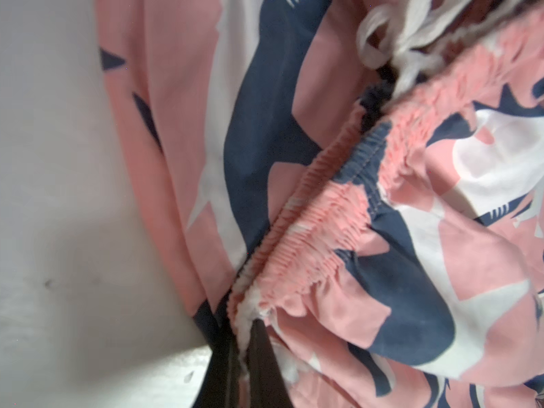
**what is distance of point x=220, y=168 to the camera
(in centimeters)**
roughly 8.0 cm

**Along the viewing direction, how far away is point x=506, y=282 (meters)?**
roughly 0.110 m

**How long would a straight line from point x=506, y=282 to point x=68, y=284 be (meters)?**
roughly 0.167 m

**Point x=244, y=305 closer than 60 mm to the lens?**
no

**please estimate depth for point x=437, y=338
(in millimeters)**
roughly 104 mm

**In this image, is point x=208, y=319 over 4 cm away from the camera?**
yes

